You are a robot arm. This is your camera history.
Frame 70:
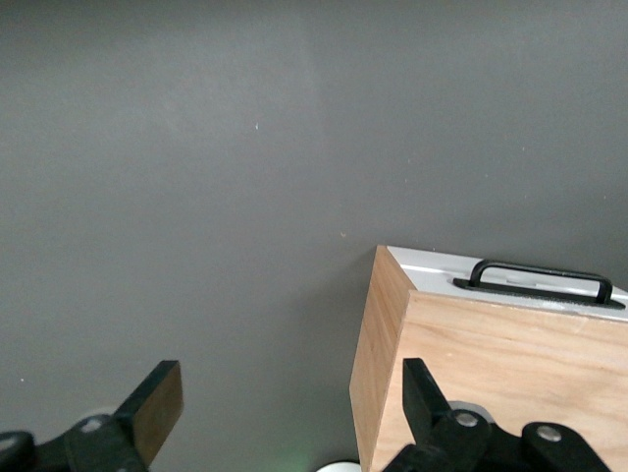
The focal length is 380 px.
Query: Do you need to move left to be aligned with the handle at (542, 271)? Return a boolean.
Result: False
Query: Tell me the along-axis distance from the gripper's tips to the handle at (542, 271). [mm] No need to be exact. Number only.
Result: 286
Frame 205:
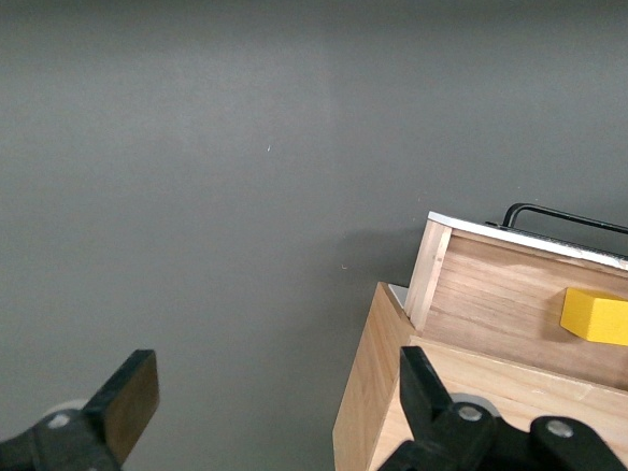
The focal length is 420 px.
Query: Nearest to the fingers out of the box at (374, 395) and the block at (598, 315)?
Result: box
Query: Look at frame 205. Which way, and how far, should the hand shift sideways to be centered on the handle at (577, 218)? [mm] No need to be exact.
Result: 312 right
